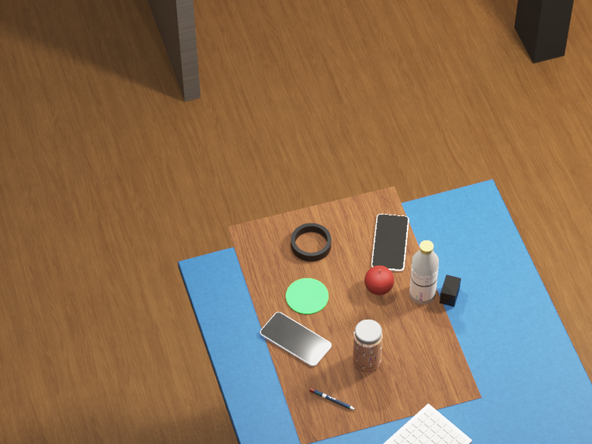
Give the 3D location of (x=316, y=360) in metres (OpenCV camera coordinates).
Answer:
(0.045, 0.310, 4.052)

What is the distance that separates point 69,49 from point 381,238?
1836 millimetres

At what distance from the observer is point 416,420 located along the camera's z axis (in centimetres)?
395.0

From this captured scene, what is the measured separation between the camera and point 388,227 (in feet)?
14.000

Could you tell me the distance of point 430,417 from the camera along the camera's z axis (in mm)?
3954

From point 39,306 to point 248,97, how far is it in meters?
0.965

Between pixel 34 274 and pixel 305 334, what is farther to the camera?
pixel 34 274

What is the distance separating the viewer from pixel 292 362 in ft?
13.316

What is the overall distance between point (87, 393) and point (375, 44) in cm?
151.6

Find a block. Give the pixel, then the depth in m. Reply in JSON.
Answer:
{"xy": [450, 290], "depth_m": 4.117}

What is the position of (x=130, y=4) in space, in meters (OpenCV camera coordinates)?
(-0.532, -0.698, 5.839)

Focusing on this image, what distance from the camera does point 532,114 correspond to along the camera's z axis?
555.9 cm

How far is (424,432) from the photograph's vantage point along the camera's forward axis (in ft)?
12.908

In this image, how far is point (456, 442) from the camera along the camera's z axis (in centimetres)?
391.7

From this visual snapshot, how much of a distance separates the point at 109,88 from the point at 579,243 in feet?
5.001

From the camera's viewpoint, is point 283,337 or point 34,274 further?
point 34,274

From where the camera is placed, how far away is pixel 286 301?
415.6cm

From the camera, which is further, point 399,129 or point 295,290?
point 399,129
